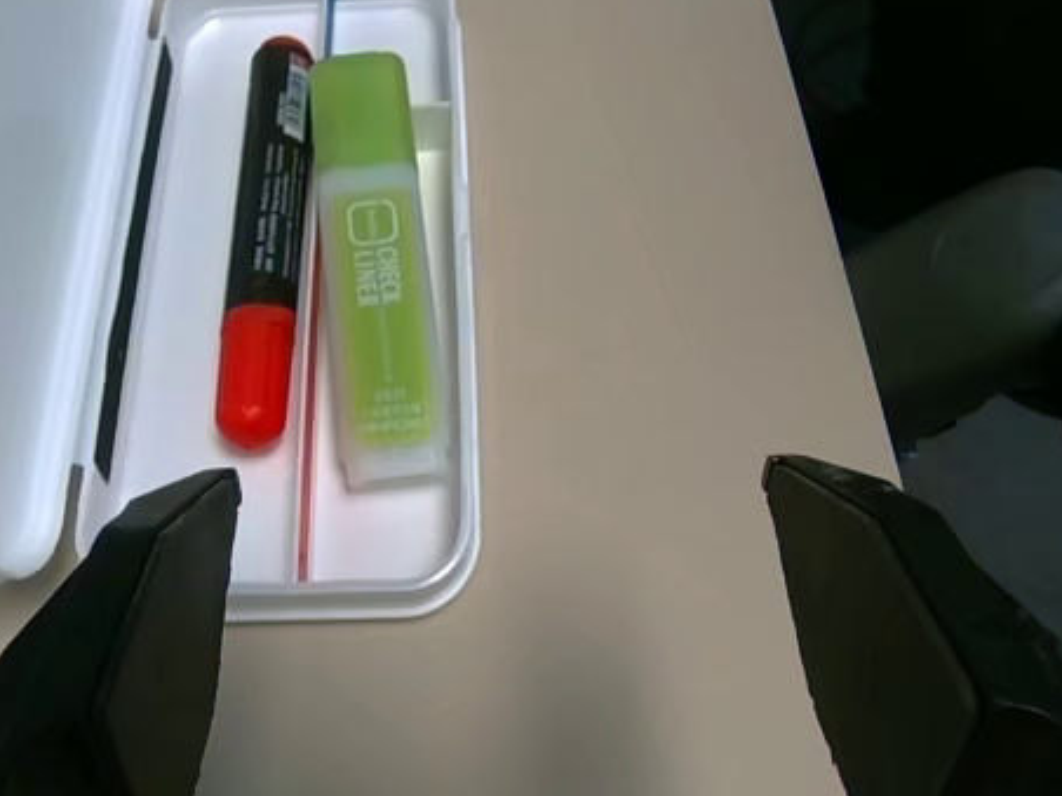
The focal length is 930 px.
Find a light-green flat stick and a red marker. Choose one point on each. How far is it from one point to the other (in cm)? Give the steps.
Light-green flat stick: pixel (377, 271), depth ≈ 22.4 cm
Red marker: pixel (261, 247), depth ≈ 22.9 cm
Gap in the image plane ≈ 3.0 cm
Depth gap = 22.9 - 22.4 = 0.5 cm
Distance = √(gap in the image plane² + depth gap²) = √(3.0² + 0.5²) = 3.0 cm
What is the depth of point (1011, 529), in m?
0.964
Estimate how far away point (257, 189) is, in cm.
23.7
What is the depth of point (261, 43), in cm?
27.4
